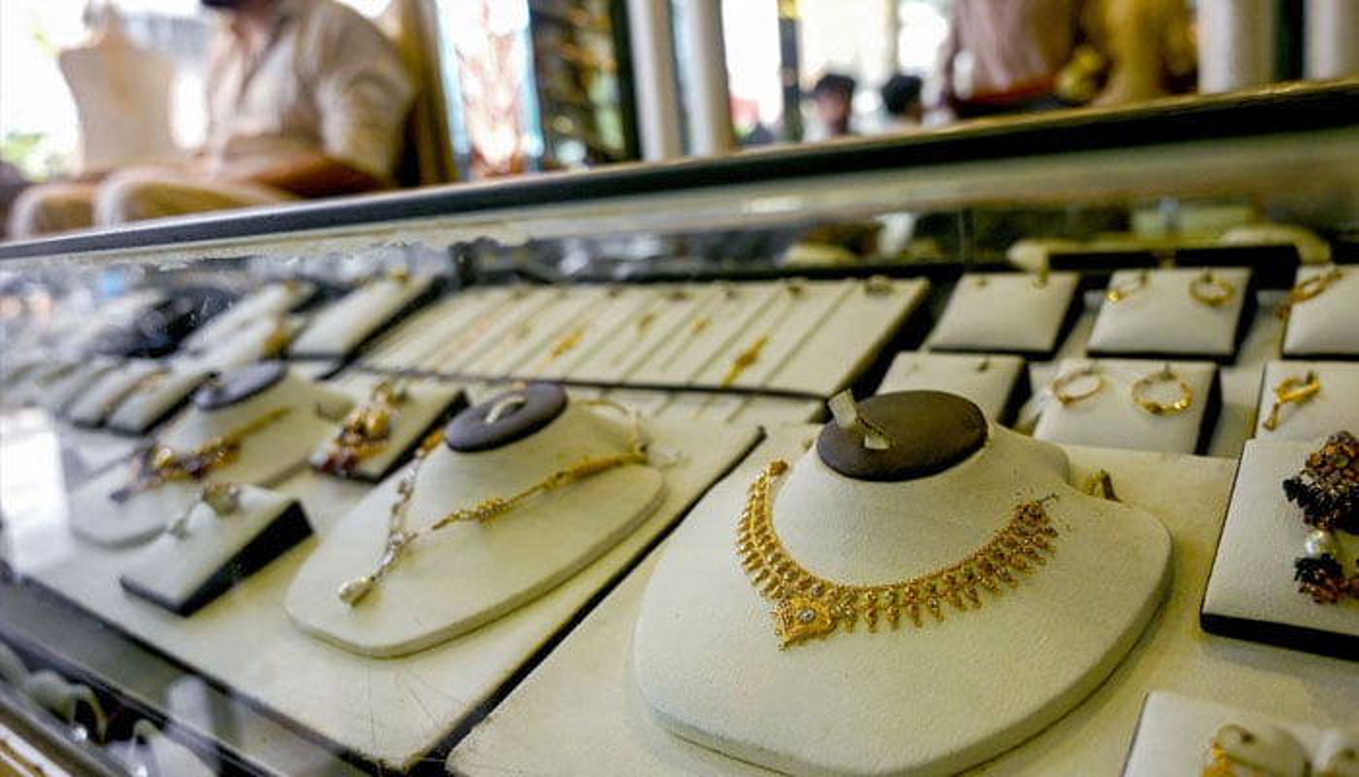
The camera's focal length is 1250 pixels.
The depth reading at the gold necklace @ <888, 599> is fifty-three centimetres.
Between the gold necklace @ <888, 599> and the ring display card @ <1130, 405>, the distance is twenty-six centimetres.
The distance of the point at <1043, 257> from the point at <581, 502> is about forty-four centimetres.
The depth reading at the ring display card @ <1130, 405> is seventy-one centimetres.
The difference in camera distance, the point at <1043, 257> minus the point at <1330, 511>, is forty-three centimetres.
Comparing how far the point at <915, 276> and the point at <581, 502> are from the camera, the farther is the point at <915, 276>.
